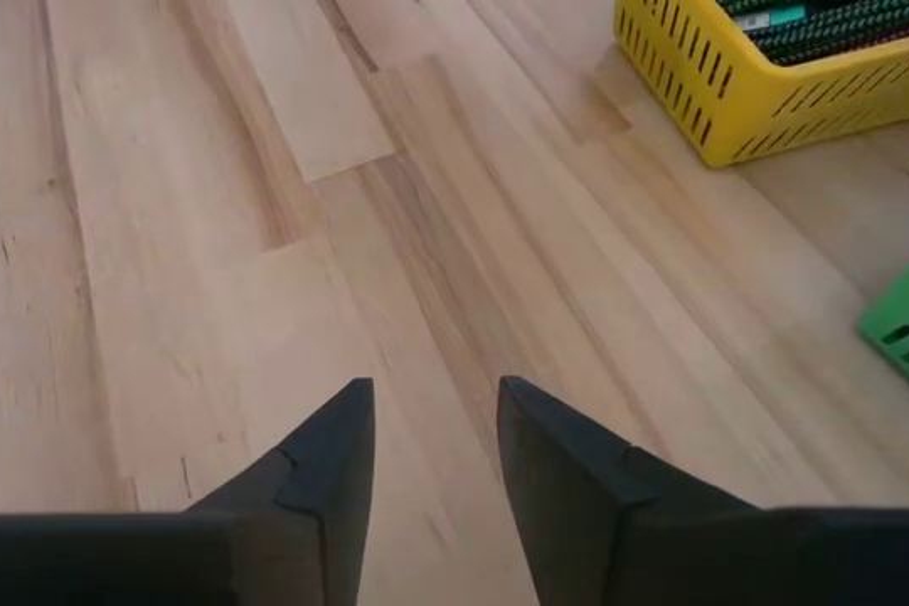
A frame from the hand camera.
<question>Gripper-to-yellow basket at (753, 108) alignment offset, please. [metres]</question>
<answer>0.113 meters to the right, 0.054 meters up</answer>
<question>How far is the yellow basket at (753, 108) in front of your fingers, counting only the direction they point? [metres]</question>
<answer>0.100 meters</answer>
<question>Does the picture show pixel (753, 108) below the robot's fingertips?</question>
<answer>no</answer>
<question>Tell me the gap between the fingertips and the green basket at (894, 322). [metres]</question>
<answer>0.152 meters</answer>
